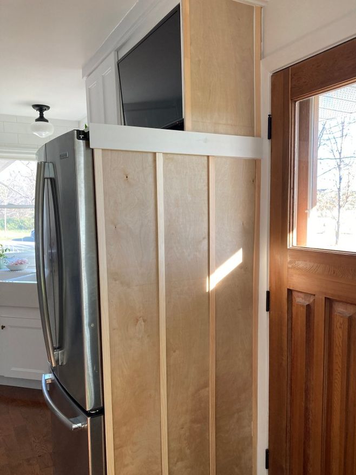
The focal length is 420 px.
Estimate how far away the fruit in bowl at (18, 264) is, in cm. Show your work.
Endpoints: (6, 265), (27, 265)
Actual size ≈ 19.9 cm
Size in the image = 27 − 6 = 21 px
Depth = focal length × actual size / size in the image = 420 × 19.9 / 21 = 398.0 cm
